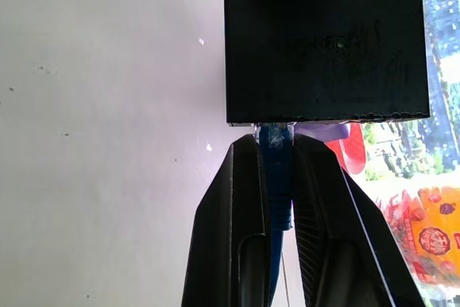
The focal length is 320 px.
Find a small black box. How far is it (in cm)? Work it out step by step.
Pixel: (320, 49)
Opposite edges: (225, 49), (424, 39)
Apparent size = √((424 - 225)² + (49 - 39)²) = 199 px
True size ≈ 5.6 cm
Depth = focal length × true size / apparent size = 320 × 5.6 / 199 = 9.0 cm
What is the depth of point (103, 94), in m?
0.20
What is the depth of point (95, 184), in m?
0.18
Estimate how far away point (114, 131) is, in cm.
19.8
